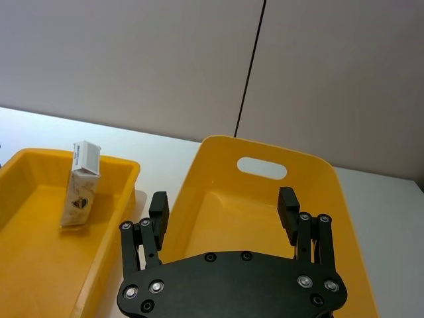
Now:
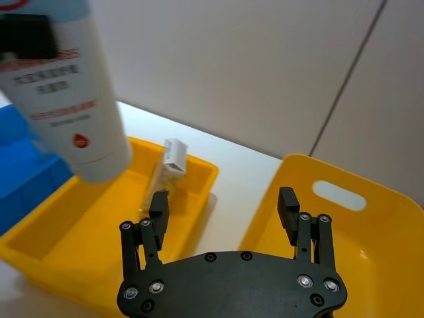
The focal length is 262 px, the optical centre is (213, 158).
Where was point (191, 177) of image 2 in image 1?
[111, 178]
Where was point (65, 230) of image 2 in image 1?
out of view
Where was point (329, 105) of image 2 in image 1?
[241, 83]
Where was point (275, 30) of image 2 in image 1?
[173, 13]
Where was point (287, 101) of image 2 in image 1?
[200, 84]
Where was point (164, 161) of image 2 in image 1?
[73, 168]
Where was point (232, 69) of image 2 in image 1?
[139, 58]
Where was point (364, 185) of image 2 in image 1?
[281, 154]
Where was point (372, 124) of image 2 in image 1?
[282, 95]
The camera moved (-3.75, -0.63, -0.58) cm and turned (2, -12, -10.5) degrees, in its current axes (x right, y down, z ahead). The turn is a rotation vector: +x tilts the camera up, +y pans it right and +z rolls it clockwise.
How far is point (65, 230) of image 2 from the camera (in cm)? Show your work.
Match in image 1: out of view, so can't triangulate
Depth ≈ 36.1 cm
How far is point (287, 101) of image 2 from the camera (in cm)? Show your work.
Match in image 1: (200, 84)
Lens distortion: small
Without the rotation = (200, 84) rotated by (-2, 12, 10.5) degrees = (268, 97)
Parallax in x = 268 - 287 = -19 px
Pixels from centre = 268 - 213 = 55 px
Depth = (focal length · move right - pixels from centre · move ahead) / parallax = (262 · (-3.75) - 55 · (-0.58)) / (-19) = (-982.5 - (-31.9)) / (-19) = -950.6 / (-19) = 50.0 cm
